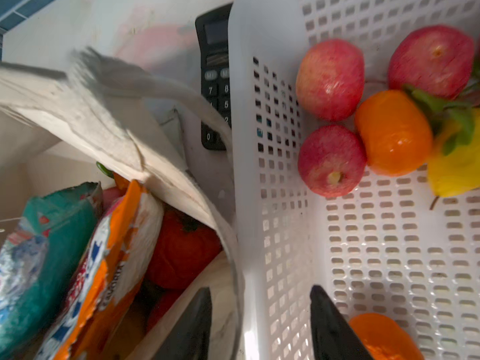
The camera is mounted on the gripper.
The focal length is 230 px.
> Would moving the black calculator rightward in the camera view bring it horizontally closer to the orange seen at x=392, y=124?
yes
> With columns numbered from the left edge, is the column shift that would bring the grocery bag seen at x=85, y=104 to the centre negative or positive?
positive
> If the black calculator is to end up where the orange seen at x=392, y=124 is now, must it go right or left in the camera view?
right
